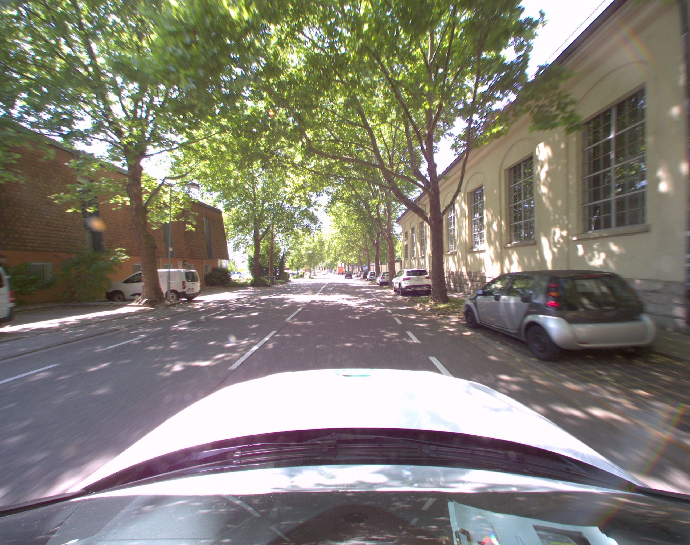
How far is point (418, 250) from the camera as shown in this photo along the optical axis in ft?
85.0

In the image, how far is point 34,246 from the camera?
11.2 m

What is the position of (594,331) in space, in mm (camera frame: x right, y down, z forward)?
(3601, 884, 3799)

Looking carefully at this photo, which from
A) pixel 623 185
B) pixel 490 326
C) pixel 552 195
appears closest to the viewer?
pixel 490 326

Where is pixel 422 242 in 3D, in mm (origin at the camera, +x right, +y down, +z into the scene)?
(7121, -2744, 25445)

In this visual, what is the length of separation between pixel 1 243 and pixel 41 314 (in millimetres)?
3132

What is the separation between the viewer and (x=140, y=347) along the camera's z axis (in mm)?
5577

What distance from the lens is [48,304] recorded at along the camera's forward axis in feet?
39.1

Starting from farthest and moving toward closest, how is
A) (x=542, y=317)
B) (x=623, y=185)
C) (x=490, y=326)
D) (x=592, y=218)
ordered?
1. (x=592, y=218)
2. (x=623, y=185)
3. (x=490, y=326)
4. (x=542, y=317)

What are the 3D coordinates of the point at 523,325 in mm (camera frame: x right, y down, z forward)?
(3210, 988, 4767)

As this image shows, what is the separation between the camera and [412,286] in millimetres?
15587

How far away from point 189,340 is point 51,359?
224 cm

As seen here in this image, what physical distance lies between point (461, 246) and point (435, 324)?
9.93 m

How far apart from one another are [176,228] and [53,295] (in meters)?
9.31

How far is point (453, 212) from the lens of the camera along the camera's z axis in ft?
57.4

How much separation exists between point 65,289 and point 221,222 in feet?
56.2

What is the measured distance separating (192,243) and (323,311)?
60.5 ft

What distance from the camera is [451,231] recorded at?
18.0m

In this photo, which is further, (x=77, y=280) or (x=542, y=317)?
(x=77, y=280)

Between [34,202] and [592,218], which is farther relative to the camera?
[34,202]

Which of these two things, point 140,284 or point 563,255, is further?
point 140,284

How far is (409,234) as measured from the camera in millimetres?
29554

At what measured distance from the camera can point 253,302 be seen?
533 inches
